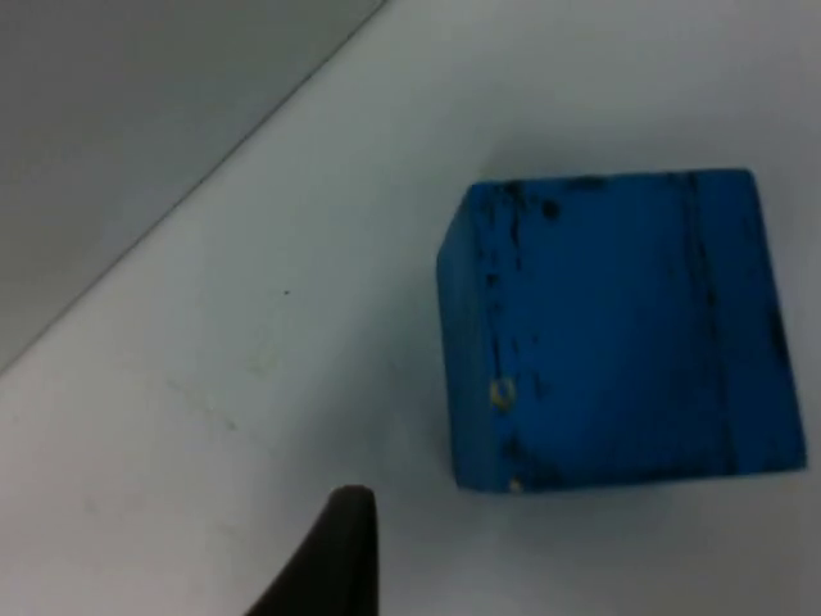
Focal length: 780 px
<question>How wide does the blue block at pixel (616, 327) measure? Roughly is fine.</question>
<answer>6 cm, roughly.</answer>
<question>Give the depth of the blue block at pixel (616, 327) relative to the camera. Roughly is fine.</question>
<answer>The blue block at pixel (616, 327) sits about 11 cm away.</answer>
